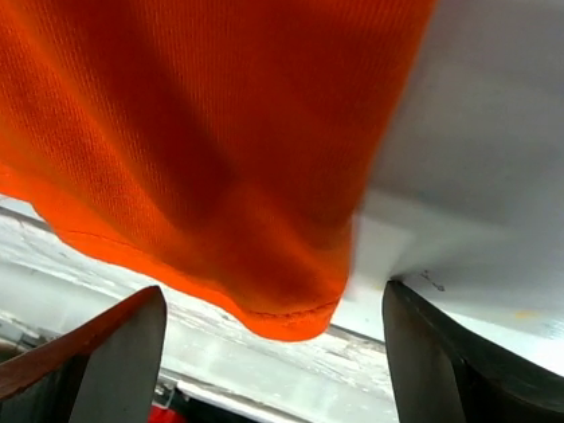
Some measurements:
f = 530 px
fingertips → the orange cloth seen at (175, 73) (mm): 78
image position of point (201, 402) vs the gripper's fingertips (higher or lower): lower
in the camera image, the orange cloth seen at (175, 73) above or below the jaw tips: above
